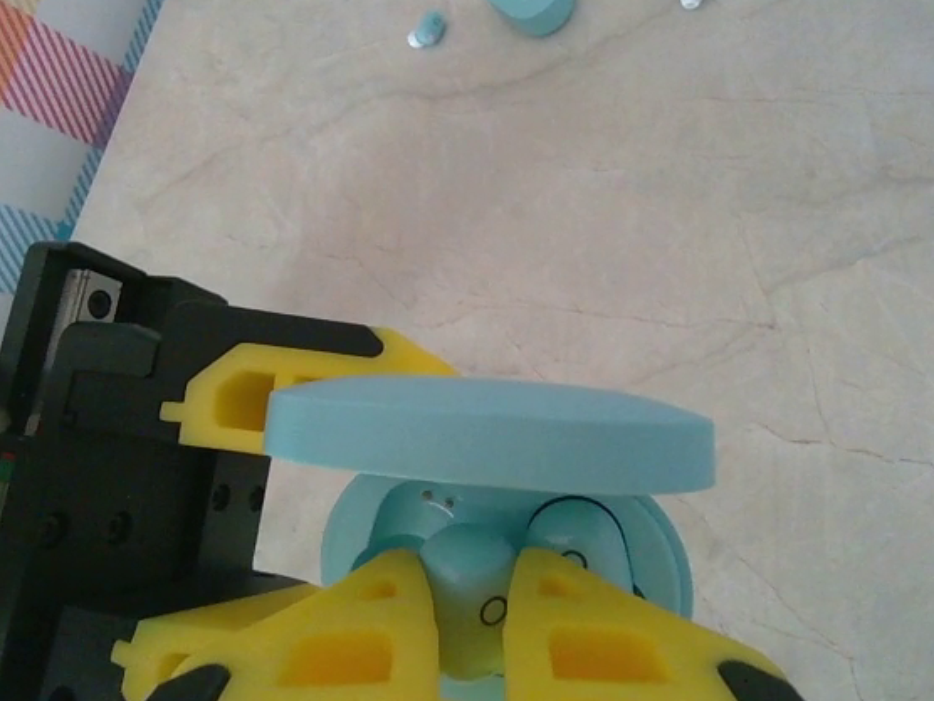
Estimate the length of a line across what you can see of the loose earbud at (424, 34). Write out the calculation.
Actual span: about 2.8 cm
Endpoints: (412, 47), (443, 17)
Span in the image = sqrt((443 - 412)^2 + (47 - 17)^2) = 43 px
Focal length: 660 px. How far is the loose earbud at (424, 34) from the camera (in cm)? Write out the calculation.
Distance from the camera = focal length * actual span / span in the image = 660 * 2.8 / 43 = 43.0 cm
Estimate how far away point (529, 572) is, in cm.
8.3
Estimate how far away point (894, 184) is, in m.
0.291
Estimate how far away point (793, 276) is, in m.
0.305
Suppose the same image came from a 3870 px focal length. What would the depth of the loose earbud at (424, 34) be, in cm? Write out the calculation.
Distance from the camera = focal length * actual span / span in the image = 3870 * 2.8 / 43 = 252.0 cm
